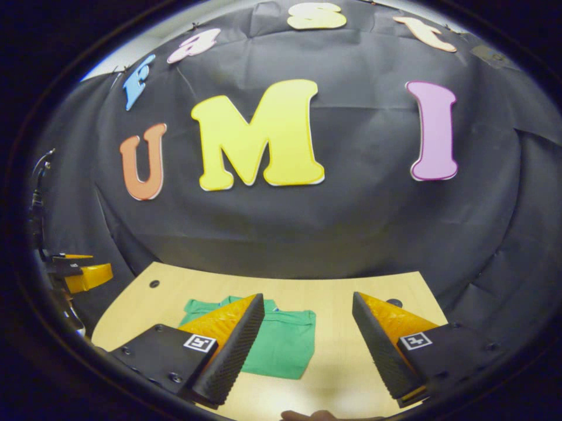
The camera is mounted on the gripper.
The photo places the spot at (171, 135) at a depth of 486 millimetres.
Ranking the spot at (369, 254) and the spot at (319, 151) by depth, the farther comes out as the spot at (369, 254).
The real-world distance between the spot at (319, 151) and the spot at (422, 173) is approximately 274 millimetres.
